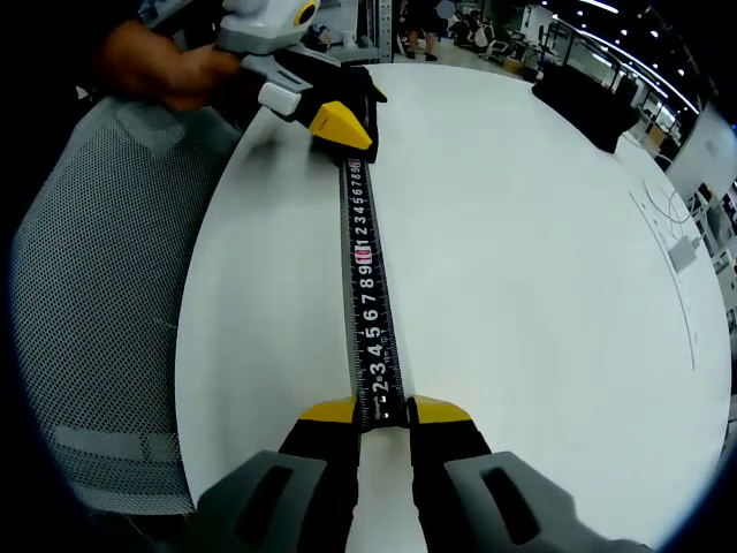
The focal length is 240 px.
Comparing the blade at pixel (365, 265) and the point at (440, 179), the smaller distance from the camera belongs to the blade at pixel (365, 265).
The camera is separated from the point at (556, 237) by 17.1 cm.
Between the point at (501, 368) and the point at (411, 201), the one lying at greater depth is the point at (411, 201).
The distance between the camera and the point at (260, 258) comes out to 16.8 cm.
